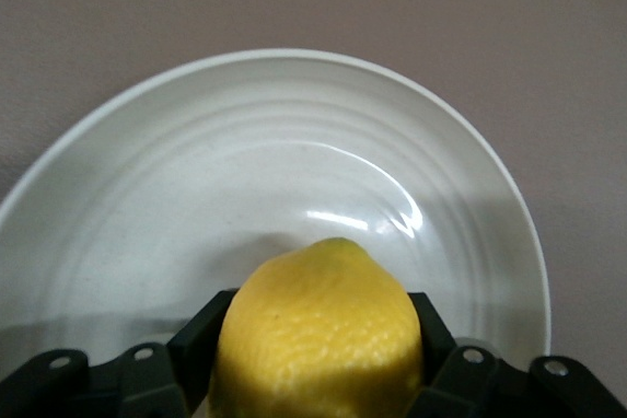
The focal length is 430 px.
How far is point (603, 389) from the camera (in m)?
0.098
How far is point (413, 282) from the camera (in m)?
0.173
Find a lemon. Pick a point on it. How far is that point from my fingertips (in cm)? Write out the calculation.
Where the fingertips would meet: at (322, 320), depth ≈ 16.4 cm
Lemon: at (320, 338), depth ≈ 10.8 cm
Forward = object depth - fingertip depth = 10.8 - 16.4 = -5.6 cm
Right of the fingertips ≈ 0.3 cm
Down from the fingertips ≈ -1.7 cm
Total distance = √(forward² + right² + down²) = √((-5.6)² + 0.3² + (-1.7)²) = 5.9 cm
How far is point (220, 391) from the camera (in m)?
0.113
